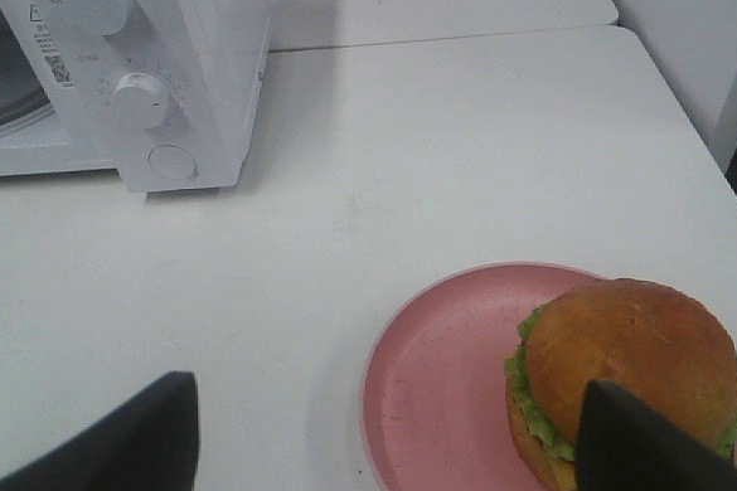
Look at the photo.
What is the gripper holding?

Nothing

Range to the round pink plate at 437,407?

0.370 m

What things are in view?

Burger, pink plate, white microwave, white table, gripper fingers

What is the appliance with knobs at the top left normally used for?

Heating food

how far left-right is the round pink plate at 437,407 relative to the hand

right 0.031 m

